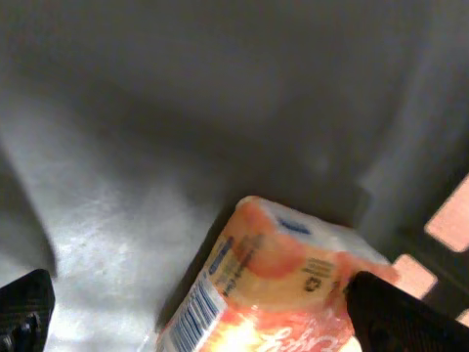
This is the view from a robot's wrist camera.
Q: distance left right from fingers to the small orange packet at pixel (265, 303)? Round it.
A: 2 cm to the right
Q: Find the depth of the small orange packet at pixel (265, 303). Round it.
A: about 8 cm
